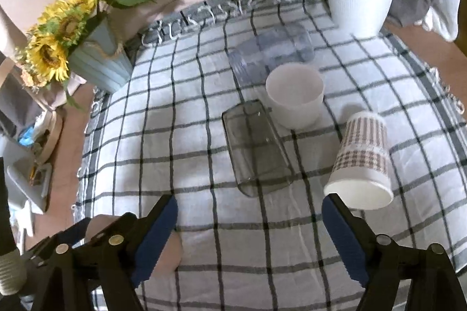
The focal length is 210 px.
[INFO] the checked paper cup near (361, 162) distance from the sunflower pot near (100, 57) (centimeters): 47.5
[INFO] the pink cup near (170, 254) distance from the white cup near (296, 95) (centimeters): 23.4
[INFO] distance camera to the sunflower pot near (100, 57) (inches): 13.1
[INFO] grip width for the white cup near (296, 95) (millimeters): 65
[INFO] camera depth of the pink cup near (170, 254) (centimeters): 21.0
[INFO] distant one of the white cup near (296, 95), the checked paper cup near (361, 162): white cup
